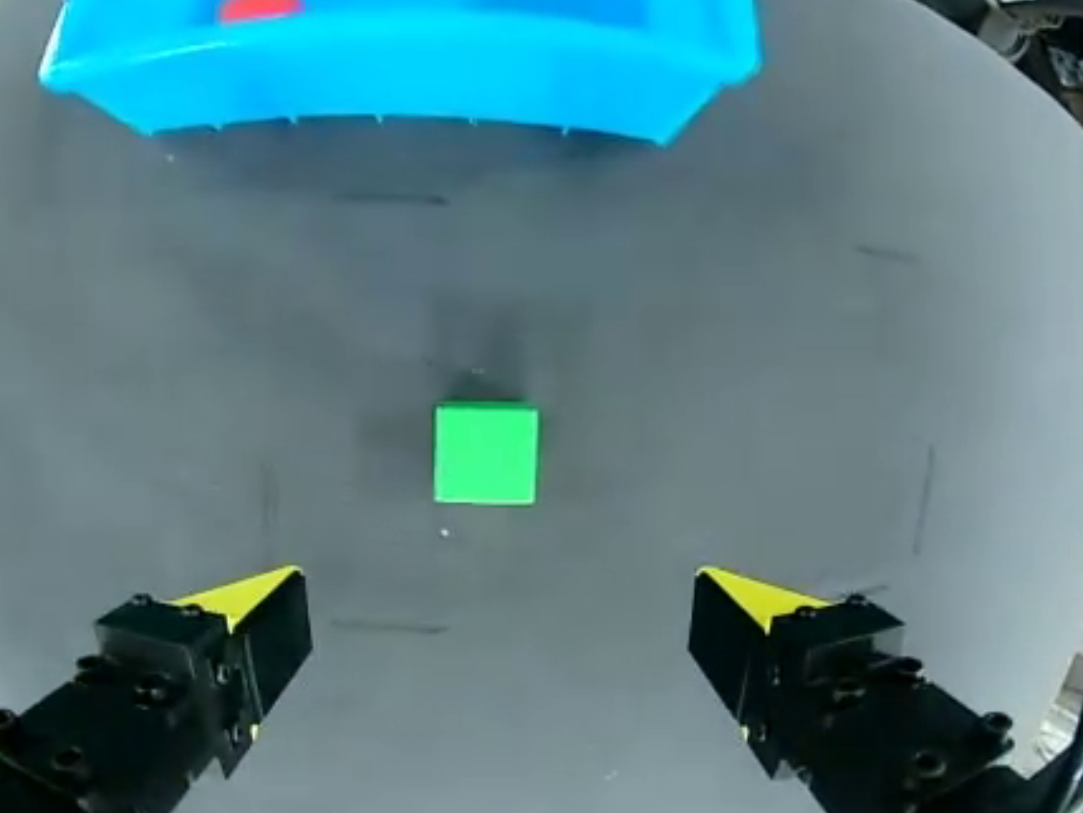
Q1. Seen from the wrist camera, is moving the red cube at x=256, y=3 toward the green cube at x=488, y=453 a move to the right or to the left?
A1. right

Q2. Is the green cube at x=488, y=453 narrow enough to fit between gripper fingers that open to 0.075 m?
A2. yes

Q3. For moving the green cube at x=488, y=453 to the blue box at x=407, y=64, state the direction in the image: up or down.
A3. up

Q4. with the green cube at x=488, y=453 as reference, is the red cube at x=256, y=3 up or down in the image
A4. up

